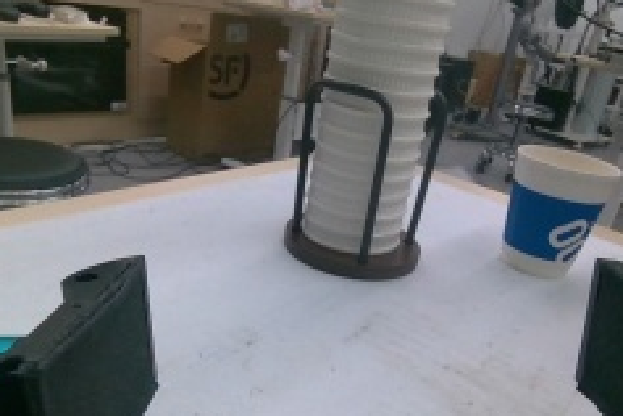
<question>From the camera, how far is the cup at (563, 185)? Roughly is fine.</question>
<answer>0.42 meters</answer>
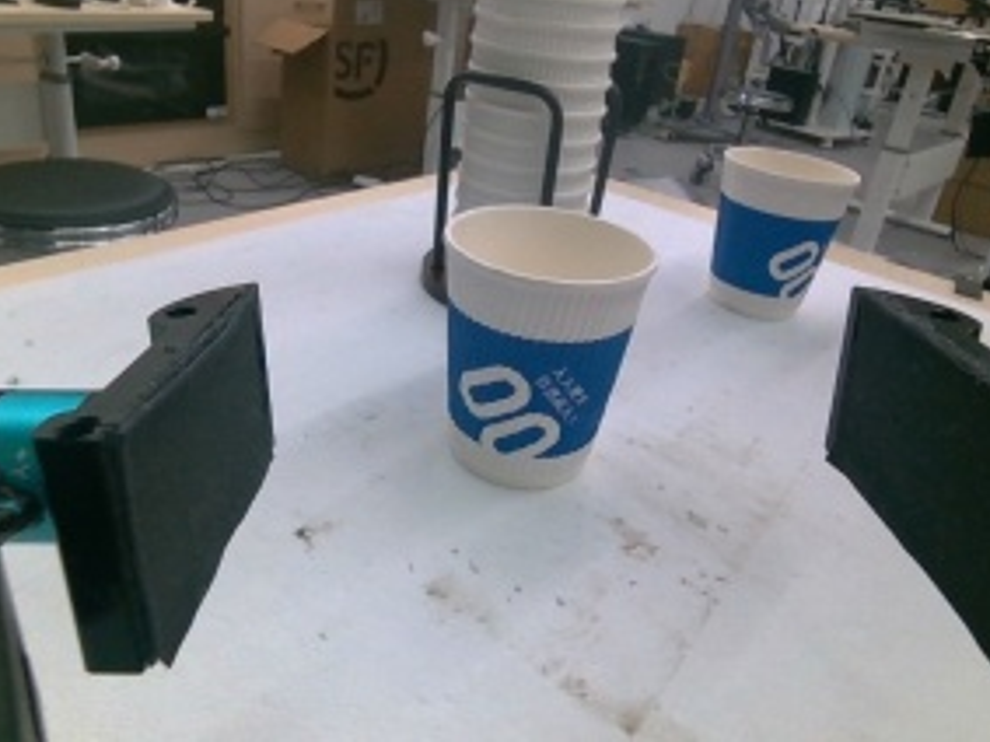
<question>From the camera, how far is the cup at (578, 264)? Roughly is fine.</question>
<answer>0.30 meters</answer>
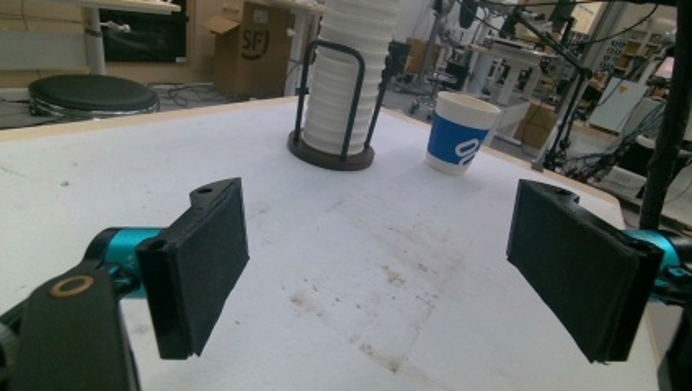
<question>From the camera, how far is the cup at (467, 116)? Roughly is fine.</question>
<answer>0.42 meters</answer>
